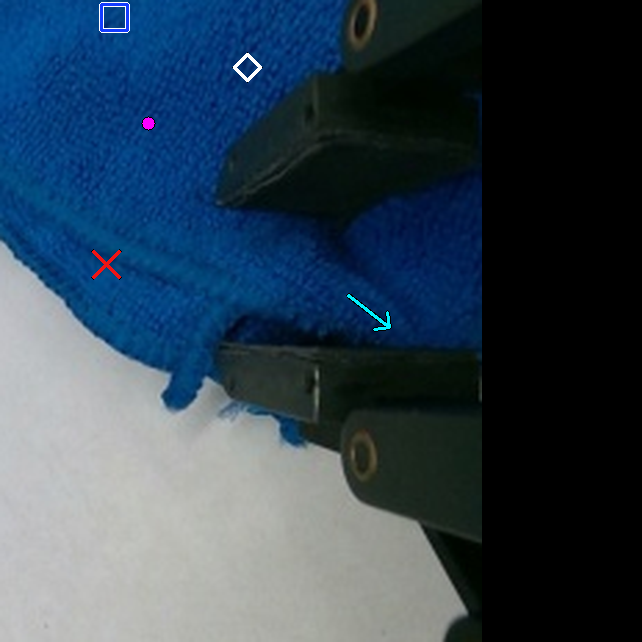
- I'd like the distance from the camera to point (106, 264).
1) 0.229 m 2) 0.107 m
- 2) 0.107 m
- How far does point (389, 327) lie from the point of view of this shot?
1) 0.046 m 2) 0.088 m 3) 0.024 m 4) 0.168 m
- 2) 0.088 m
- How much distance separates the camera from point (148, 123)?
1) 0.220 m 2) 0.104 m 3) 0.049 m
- 2) 0.104 m
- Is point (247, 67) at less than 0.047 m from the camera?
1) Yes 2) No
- 2) No
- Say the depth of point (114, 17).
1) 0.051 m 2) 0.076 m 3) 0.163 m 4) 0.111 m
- 4) 0.111 m
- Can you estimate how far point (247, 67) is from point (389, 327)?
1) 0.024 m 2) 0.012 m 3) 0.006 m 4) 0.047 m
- 4) 0.047 m
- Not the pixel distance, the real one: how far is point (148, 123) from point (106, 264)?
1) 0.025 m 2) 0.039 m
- 1) 0.025 m
